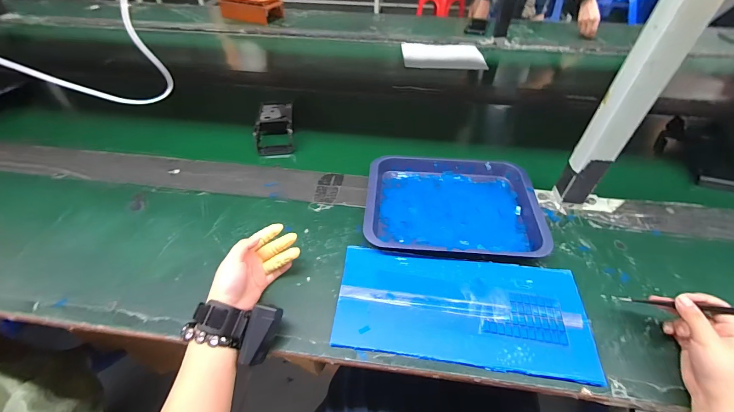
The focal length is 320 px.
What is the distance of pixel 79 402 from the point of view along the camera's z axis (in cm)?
71.7

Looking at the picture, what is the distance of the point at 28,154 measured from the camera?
0.675 meters

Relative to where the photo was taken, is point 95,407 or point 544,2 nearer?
point 95,407

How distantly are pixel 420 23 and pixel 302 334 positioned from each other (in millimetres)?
1405

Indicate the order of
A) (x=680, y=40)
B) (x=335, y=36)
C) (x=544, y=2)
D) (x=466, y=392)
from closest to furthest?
1. (x=680, y=40)
2. (x=466, y=392)
3. (x=335, y=36)
4. (x=544, y=2)

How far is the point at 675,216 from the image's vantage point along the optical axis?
22.46 inches

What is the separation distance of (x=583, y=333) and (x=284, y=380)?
0.985m

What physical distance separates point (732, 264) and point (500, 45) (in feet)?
3.211

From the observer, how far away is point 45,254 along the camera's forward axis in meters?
0.522

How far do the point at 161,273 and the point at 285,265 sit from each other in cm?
19.2

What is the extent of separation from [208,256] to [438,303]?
1.166ft

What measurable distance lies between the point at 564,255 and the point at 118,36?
1.723m

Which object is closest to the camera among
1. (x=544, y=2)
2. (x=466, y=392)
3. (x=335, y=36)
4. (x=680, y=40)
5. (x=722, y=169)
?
(x=680, y=40)

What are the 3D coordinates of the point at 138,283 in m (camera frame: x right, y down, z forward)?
(-0.338, 0.115, 0.479)

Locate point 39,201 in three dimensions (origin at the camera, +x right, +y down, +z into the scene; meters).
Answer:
(-0.605, -0.009, 0.600)

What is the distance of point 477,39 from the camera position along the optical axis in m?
1.203

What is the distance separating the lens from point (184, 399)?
35.0 centimetres

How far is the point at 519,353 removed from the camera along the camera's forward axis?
15.83 inches

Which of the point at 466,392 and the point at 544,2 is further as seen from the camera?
the point at 544,2

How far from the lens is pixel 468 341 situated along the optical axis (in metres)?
0.413

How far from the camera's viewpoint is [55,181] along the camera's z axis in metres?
0.628

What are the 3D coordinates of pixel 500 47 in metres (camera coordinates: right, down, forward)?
(0.494, -0.588, 1.203)

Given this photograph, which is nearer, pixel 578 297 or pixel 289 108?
pixel 578 297
